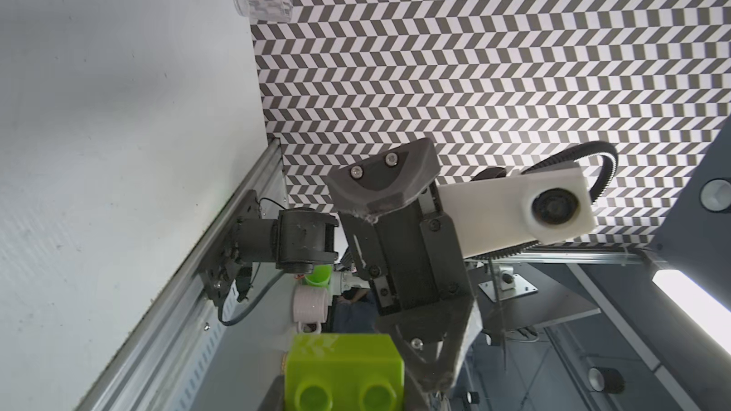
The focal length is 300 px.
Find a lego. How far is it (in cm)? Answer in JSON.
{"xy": [345, 370], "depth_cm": 7.5}
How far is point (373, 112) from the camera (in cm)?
65.3
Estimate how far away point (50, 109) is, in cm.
20.1
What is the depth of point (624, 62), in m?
0.55
